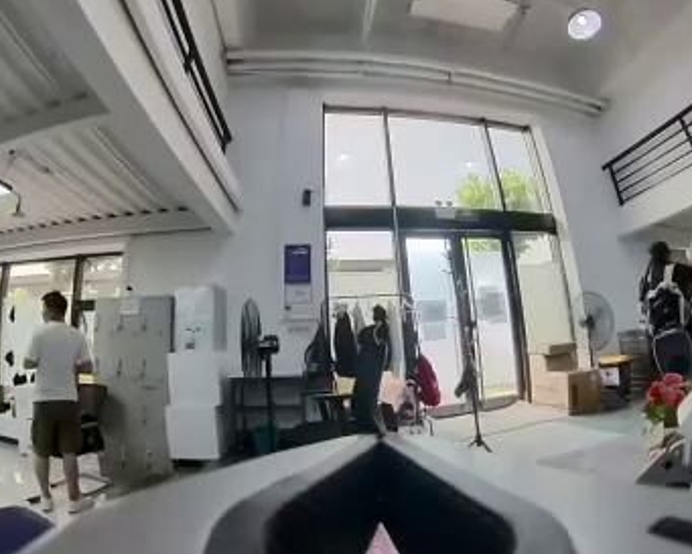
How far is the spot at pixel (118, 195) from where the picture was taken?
Close to 300.0 cm.

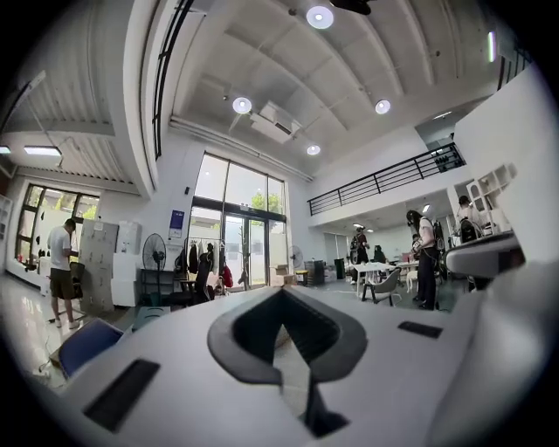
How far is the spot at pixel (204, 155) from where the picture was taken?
Close to 387.9 cm.

